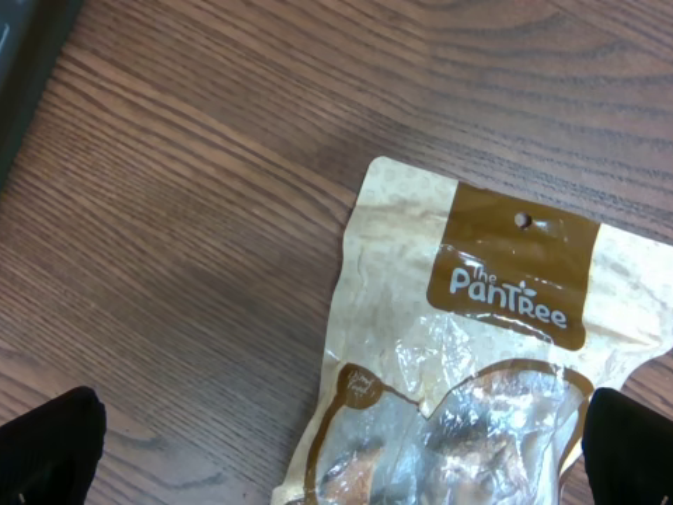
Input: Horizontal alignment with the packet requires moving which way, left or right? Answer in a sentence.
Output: It's right for the packet.
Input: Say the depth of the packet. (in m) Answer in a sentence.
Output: I'd estimate 0.198 m.
